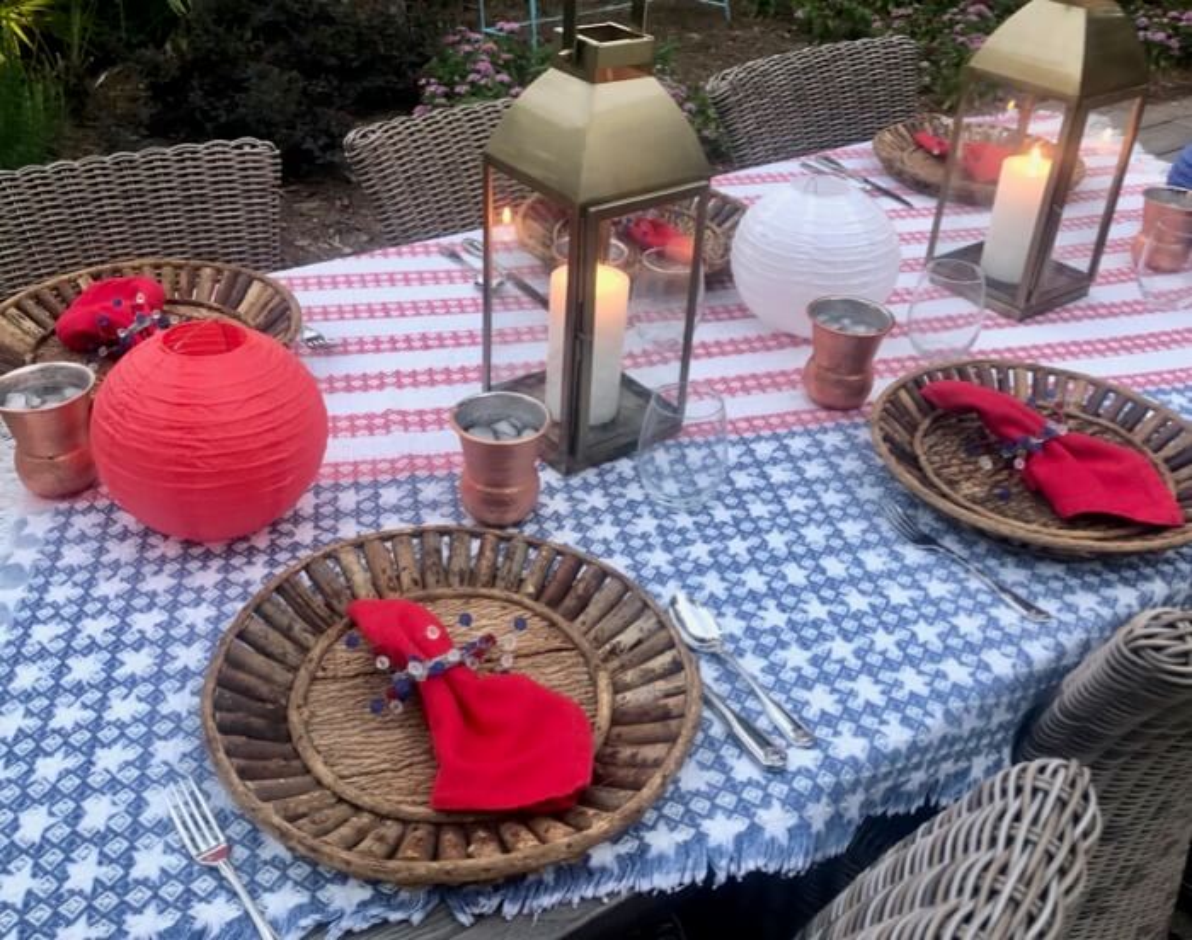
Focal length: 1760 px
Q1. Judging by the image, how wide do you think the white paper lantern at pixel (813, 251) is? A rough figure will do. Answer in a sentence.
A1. Side to side, the width of the white paper lantern at pixel (813, 251) is about 0.2 meters.

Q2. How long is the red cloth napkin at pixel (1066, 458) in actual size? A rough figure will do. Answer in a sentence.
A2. The longest side of the red cloth napkin at pixel (1066, 458) is approximately 0.3 meters.

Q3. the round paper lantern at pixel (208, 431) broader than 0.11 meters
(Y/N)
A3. Y.

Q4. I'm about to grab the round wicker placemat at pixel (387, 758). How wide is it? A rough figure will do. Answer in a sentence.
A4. The round wicker placemat at pixel (387, 758) is roughly 0.4 meters across.

